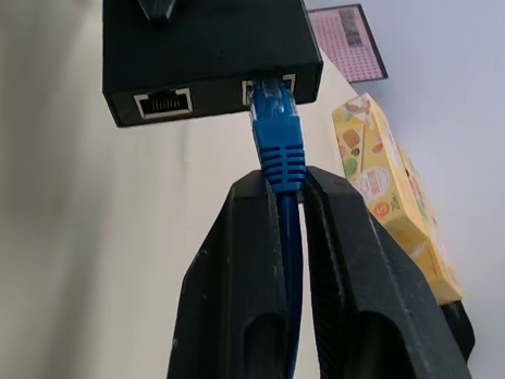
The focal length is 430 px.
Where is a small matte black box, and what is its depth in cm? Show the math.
Position in the image: (241, 32)
Opposite edges: (104, 51), (308, 24)
Size in pixels = √((308 − 104)² + (51 − 24)²) = 206 px
Physical size ≈ 5.7 cm
Distance = focal length × physical size ÷ size in pixels = 430 × 5.7 ÷ 206 = 11.9 cm
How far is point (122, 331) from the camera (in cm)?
18.8
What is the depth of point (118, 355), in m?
0.18
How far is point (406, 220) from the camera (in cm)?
46.7
